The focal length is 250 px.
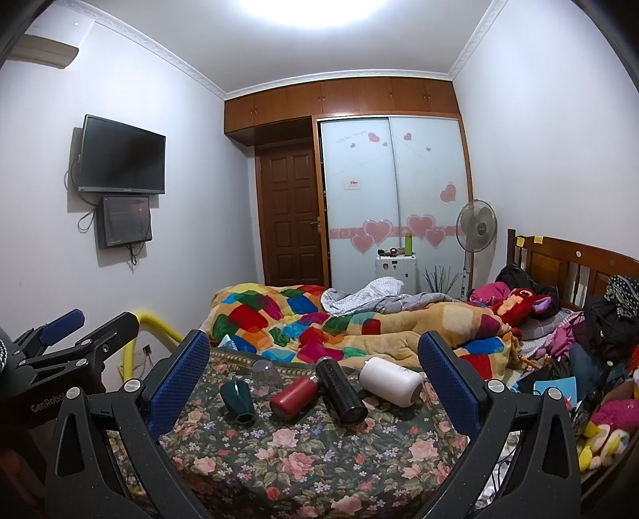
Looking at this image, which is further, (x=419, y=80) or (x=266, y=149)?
(x=266, y=149)

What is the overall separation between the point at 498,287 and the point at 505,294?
8.6 cm

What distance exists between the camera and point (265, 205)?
3083mm

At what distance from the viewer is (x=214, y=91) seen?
2031 mm

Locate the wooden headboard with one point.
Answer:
(566, 263)

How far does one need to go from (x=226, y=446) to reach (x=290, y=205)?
287.1 centimetres

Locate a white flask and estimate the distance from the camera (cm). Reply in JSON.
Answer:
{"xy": [391, 381], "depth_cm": 45.5}

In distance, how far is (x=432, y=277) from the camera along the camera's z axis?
2.23m

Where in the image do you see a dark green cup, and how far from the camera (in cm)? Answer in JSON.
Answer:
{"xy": [238, 400], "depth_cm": 45.6}

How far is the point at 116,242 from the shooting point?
1.06 m

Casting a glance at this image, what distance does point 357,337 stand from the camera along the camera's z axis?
0.94m

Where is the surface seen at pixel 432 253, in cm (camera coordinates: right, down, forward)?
(118.3, -10.2, 221.0)

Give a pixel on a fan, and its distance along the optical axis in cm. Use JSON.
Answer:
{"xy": [477, 227], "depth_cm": 160.6}

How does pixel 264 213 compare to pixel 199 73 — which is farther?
pixel 264 213

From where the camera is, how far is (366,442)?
374mm

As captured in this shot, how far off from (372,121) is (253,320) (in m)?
2.16

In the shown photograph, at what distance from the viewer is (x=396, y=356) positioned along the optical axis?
30.90 inches

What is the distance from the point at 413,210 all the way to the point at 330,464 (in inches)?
88.99

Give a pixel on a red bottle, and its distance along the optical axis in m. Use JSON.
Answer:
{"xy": [293, 397], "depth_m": 0.466}

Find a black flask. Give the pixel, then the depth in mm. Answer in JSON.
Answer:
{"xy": [342, 391], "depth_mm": 464}

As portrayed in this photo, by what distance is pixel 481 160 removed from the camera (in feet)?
5.59

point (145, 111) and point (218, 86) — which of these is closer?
point (145, 111)

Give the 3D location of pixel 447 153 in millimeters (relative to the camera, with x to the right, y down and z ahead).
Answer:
(1358, -1106, 2009)
